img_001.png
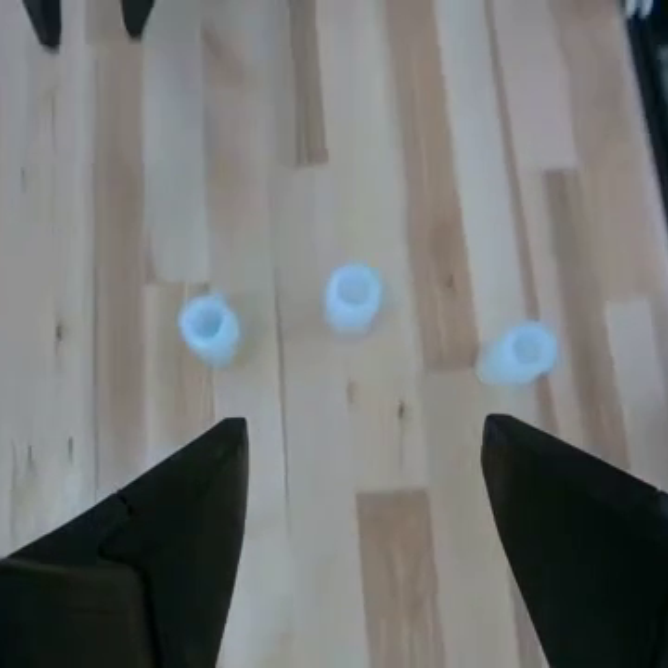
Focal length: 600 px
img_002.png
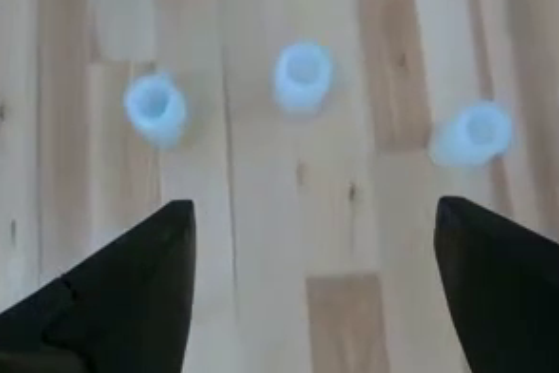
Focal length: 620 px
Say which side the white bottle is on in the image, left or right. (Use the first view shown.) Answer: Left
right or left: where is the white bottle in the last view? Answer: Left
